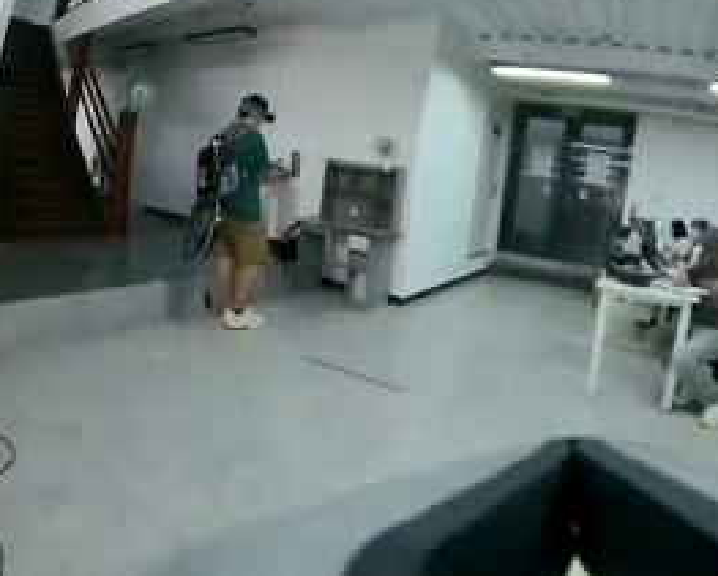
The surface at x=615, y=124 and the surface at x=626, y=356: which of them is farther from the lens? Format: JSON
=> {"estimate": "surface at x=615, y=124"}
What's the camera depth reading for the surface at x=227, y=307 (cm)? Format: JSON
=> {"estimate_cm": 339}
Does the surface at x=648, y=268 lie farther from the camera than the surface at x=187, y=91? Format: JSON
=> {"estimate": false}
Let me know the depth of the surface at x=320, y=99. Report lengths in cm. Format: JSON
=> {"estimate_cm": 424}
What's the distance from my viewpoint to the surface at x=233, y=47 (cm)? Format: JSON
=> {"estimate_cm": 484}
